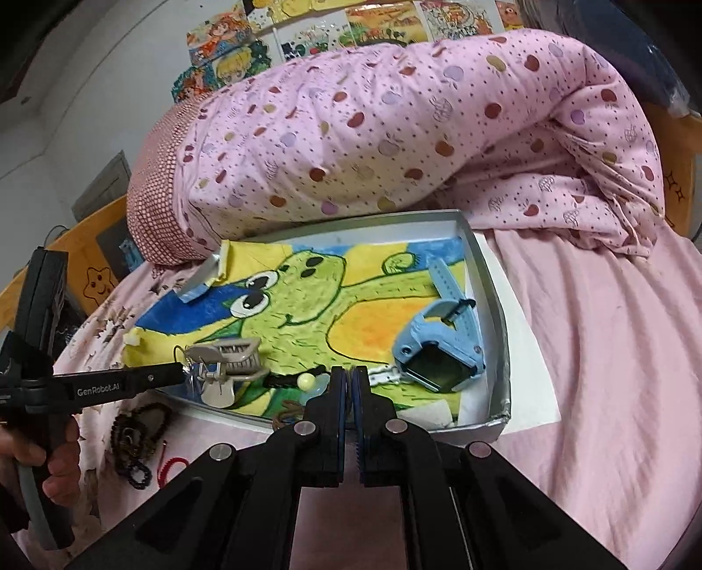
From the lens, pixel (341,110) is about 223 mm away.
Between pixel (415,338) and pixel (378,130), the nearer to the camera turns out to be pixel (415,338).
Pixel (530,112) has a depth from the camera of 166 mm.
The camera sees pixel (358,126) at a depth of 218 mm.
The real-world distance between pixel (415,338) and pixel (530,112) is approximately 256 mm.
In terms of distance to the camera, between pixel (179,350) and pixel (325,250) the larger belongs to pixel (325,250).
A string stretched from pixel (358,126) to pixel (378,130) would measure 21 mm.
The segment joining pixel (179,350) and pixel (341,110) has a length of 312 mm.
